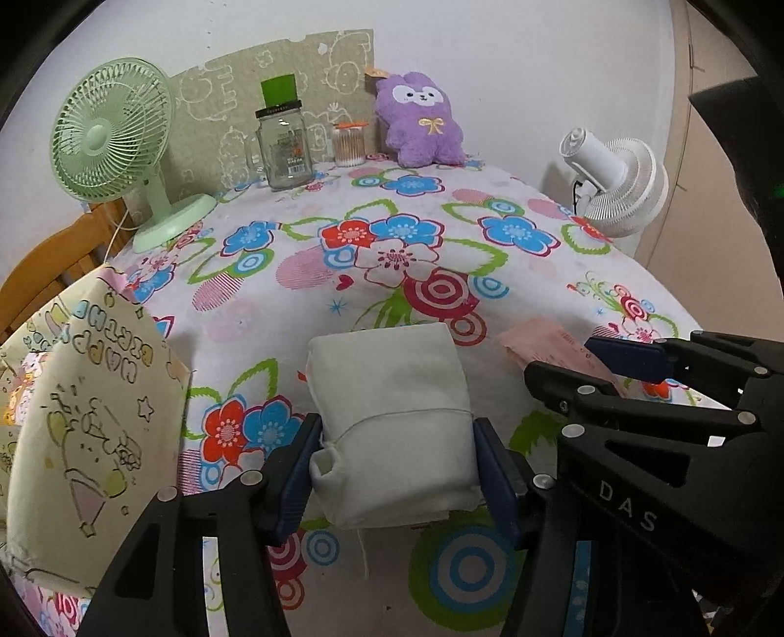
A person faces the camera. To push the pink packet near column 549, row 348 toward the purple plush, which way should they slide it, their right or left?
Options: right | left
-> right
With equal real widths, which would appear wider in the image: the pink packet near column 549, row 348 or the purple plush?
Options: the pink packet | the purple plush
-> the pink packet
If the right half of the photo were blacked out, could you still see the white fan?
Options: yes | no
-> no
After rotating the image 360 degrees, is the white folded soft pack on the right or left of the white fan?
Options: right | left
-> left
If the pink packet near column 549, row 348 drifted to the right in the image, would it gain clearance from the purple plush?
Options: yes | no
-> yes
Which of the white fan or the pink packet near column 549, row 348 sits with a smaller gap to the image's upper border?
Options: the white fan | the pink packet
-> the white fan
